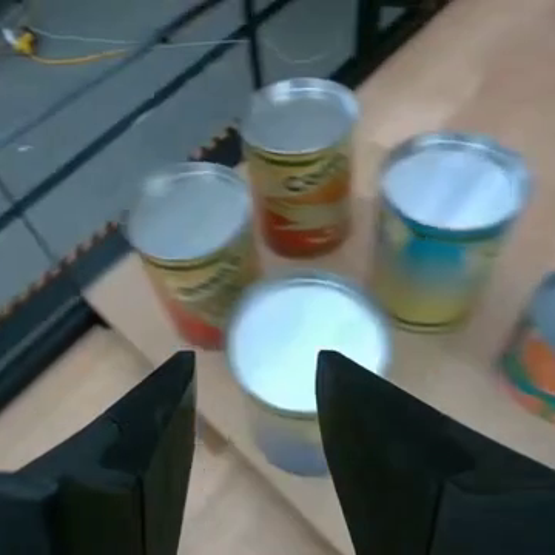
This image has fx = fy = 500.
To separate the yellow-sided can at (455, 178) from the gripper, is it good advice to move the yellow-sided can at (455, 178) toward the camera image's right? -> yes
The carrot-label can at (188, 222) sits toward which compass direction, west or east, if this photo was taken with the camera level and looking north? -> west
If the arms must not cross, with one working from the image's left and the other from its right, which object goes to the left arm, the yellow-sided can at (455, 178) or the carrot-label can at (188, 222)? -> the carrot-label can
